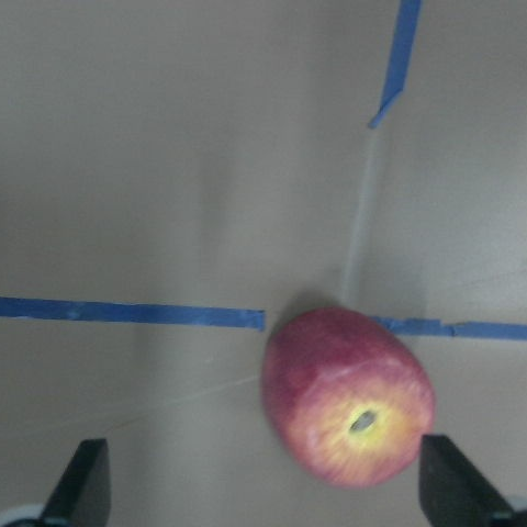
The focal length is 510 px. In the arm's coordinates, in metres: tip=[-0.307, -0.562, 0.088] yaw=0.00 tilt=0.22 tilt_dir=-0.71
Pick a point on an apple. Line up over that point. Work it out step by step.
Apple: at (348, 397)
Spot straight below the gripper: (214, 332)
Gap right in the image ≈ 0.044 m
Gap up in the image ≈ -0.007 m
Image right, in the arm's axes = (cos(yaw), sin(yaw)) = (cos(0.00), sin(0.00)) = (1.000, 0.000)
Image up, in the arm's axes = (-sin(yaw), cos(yaw)) = (0.000, 1.000)
Move = gap right × image right + gap up × image up = 0.044 × (1.000, 0.000) + (-0.007) × (0.000, 1.000) = (0.044, -0.007) m
Target = tip + move = (-0.307, -0.562) + (0.044, -0.007) = (-0.263, -0.569) m
Distance to move = √(0.044² + (-0.007)²) = 0.045 m
Lined up to begin with (within 0.02 m)? 0.045 ≥ 0.02, so no
